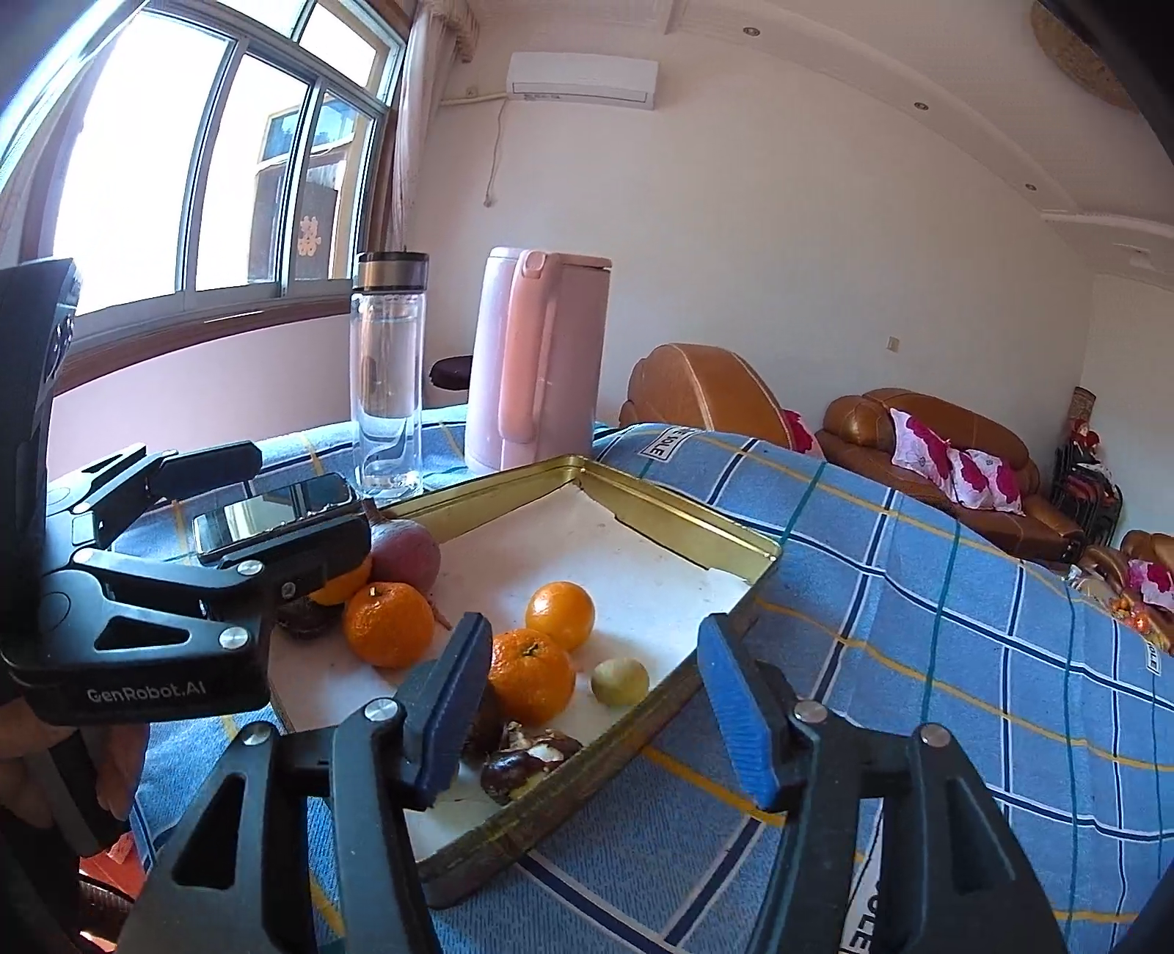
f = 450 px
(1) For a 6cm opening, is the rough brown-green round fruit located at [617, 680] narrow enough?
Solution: Yes
